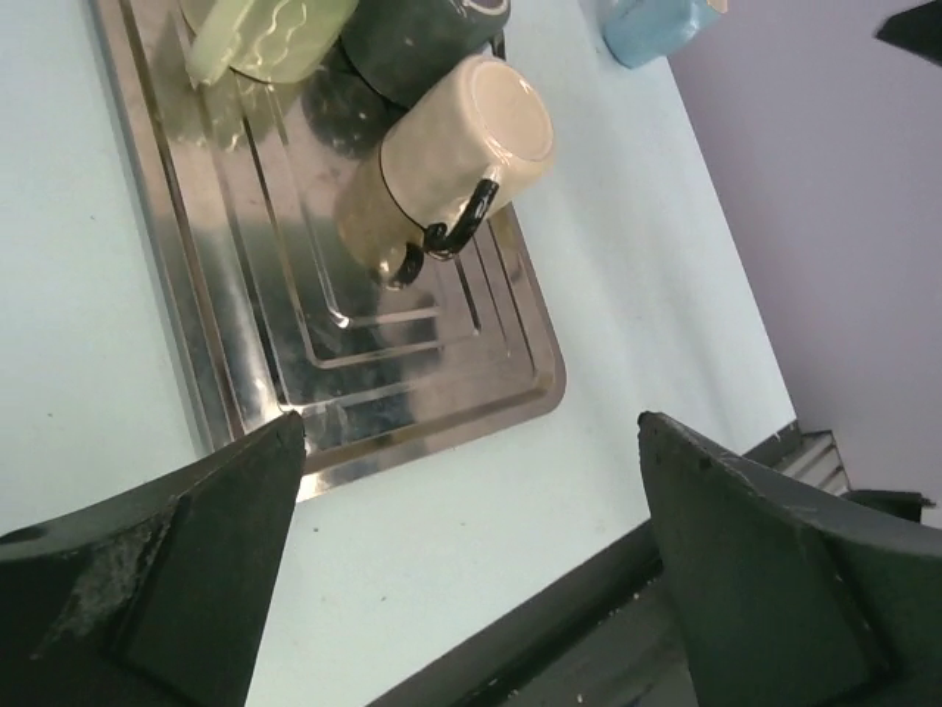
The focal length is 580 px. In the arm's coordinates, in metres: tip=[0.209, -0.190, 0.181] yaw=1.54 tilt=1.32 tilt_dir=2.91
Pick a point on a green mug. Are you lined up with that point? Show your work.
Green mug: pixel (404, 44)
Spot straight below the gripper: (249, 499)
Offset right in the image ≈ 0.044 m
Offset up in the image ≈ 0.284 m
Image right, in the arm's axes = (cos(yaw), sin(yaw)) = (cos(1.54), sin(1.54)) = (0.031, 1.000)
Image up, in the arm's axes = (-sin(yaw), cos(yaw)) = (-1.000, 0.031)
Move = offset right × image right + offset up × image up = 0.044 × (0.031, 1.000) + 0.284 × (-1.000, 0.031) = (-0.283, 0.053) m
New position = tip + move = (0.209, -0.190) + (-0.283, 0.053) = (-0.074, -0.137) m
Distance to move = √((-0.283)² + 0.053²) = 0.288 m
Lined up (within 0.02 m)? 0.288 ≥ 0.02, so no
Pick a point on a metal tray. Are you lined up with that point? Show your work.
Metal tray: pixel (414, 371)
Spot straight below the gripper: (249, 499)
Offset right in the image ≈ 0.090 m
Offset up in the image ≈ 0.085 m
Image right, in the arm's axes = (cos(yaw), sin(yaw)) = (cos(1.54), sin(1.54)) = (0.031, 1.000)
Image up, in the arm's axes = (-sin(yaw), cos(yaw)) = (-1.000, 0.031)
Move = offset right × image right + offset up × image up = 0.090 × (0.031, 1.000) + 0.085 × (-1.000, 0.031) = (-0.082, 0.093) m
New position = tip + move = (0.209, -0.190) + (-0.082, 0.093) = (0.127, -0.097) m
Distance to move = √((-0.082)² + 0.093²) = 0.124 m
Lined up (within 0.02 m)? 0.124 ≥ 0.02, so no
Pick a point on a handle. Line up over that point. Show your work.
Handle: pixel (443, 243)
Spot straight below the gripper: (249, 499)
Offset right in the image ≈ 0.086 m
Offset up in the image ≈ 0.158 m
Image right, in the arm's axes = (cos(yaw), sin(yaw)) = (cos(1.54), sin(1.54)) = (0.031, 1.000)
Image up, in the arm's axes = (-sin(yaw), cos(yaw)) = (-1.000, 0.031)
Move = offset right × image right + offset up × image up = 0.086 × (0.031, 1.000) + 0.158 × (-1.000, 0.031) = (-0.155, 0.091) m
New position = tip + move = (0.209, -0.190) + (-0.155, 0.091) = (0.054, -0.099) m
Distance to move = √((-0.155)² + 0.091²) = 0.180 m
Already lined up (within 0.02 m)? 0.180 ≥ 0.02, so no
